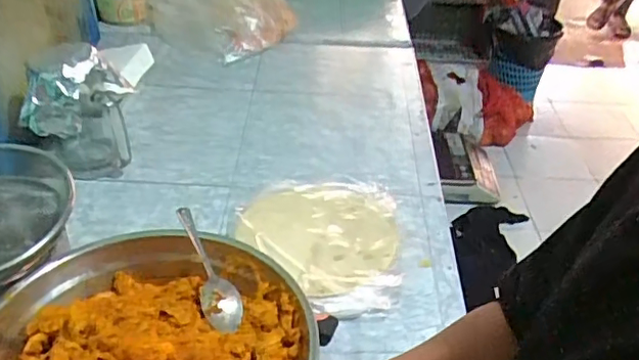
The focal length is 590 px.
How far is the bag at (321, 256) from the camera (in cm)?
70.8
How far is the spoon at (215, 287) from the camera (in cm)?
58.6
